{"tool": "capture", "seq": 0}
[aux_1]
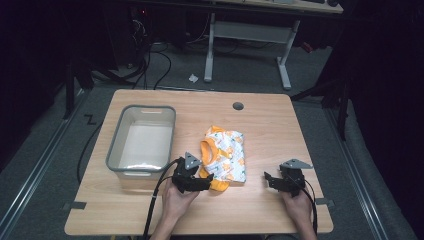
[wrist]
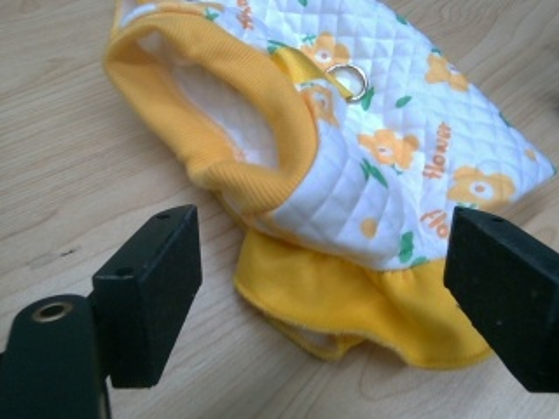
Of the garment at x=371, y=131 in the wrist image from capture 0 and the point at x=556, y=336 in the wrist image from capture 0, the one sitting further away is the garment at x=371, y=131 in the wrist image from capture 0.
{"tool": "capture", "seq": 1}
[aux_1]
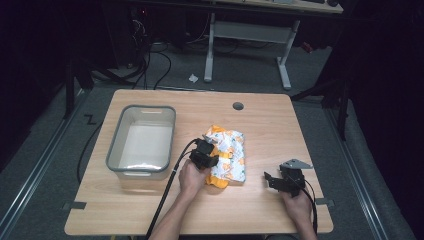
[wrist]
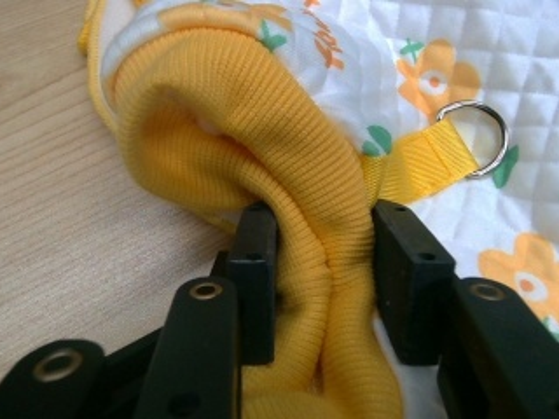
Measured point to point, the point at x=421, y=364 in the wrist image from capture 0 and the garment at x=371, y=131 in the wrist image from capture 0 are 109 mm apart.
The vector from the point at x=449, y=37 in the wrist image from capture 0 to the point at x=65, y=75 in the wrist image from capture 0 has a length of 244 mm.
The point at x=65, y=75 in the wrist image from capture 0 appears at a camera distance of 202 mm.
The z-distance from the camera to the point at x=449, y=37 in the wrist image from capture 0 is 260 mm.
